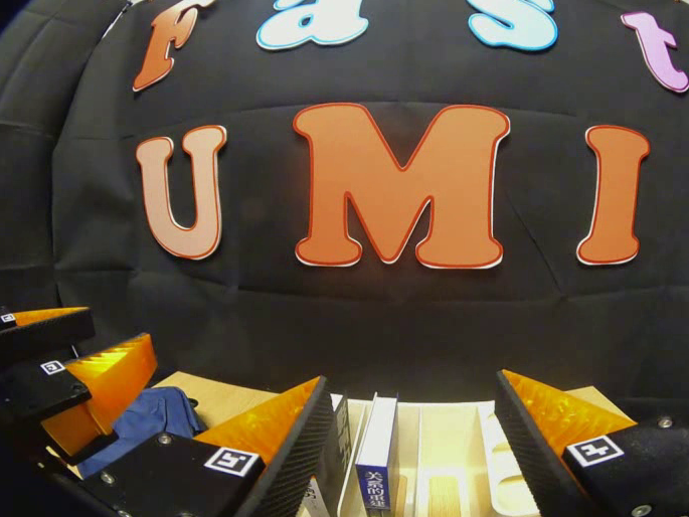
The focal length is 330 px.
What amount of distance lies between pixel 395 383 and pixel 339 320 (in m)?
0.214

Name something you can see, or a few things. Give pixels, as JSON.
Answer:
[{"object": "blue schoolbag", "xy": [149, 422]}, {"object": "white bookshelf rack", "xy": [505, 481]}]

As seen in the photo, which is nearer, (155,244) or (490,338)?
(490,338)

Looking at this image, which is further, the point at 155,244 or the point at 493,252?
the point at 155,244

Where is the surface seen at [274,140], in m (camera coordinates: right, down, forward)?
(-0.139, -0.244, 0.561)

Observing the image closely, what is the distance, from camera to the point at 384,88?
506 mm

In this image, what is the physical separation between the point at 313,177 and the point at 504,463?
22.38 inches

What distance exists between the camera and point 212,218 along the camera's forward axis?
0.622 m

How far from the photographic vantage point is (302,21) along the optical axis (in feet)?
1.708

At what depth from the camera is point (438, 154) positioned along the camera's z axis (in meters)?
0.492

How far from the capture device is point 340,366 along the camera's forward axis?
673 mm

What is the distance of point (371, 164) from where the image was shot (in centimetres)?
52.0

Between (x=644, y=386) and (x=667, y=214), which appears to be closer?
(x=667, y=214)

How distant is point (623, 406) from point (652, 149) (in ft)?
2.508

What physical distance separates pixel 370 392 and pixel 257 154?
618mm

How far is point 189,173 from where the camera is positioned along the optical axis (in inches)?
24.40

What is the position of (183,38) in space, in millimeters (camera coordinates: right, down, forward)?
(-454, -608, 573)

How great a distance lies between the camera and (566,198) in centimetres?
47.0
